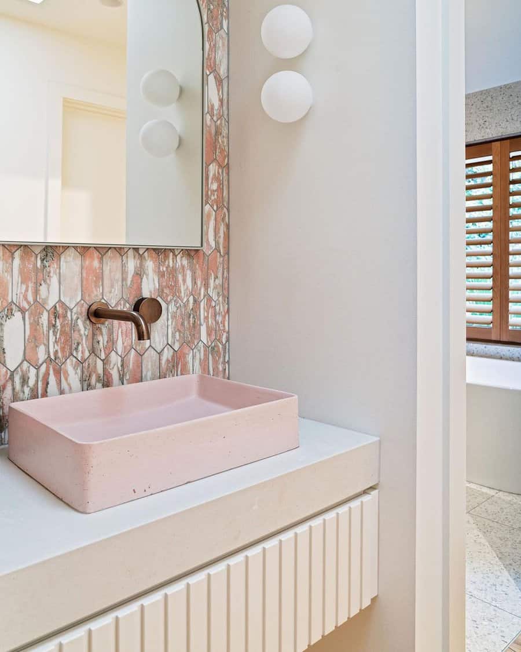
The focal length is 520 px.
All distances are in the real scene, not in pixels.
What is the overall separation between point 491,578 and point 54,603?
6.21ft

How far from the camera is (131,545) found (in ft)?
2.65

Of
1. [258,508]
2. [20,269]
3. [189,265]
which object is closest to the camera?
[258,508]

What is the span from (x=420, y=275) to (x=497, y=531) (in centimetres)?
181

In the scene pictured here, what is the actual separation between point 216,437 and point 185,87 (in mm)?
1022

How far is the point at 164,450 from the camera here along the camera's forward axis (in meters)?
0.94

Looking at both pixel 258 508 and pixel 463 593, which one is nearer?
pixel 258 508

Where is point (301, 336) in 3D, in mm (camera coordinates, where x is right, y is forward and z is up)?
(115, 1452, -29)

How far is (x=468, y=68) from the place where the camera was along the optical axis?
11.1 feet

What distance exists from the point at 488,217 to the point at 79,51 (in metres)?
3.33

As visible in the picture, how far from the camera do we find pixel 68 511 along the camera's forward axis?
864mm

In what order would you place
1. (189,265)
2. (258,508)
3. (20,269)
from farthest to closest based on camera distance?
(189,265) → (20,269) → (258,508)

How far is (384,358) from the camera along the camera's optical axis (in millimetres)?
1251

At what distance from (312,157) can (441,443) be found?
31.3 inches

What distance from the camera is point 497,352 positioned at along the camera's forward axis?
3.84m

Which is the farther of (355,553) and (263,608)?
(355,553)

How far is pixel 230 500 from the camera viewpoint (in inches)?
37.3

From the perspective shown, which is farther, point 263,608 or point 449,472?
point 449,472

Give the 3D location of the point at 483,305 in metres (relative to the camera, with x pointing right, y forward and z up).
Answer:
(1.68, 3.92, 0.16)

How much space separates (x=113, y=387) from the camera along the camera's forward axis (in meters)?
1.34

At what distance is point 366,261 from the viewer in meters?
1.28

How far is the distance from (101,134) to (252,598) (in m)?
1.10

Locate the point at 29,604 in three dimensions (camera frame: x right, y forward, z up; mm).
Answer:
(-313, 706, -377)
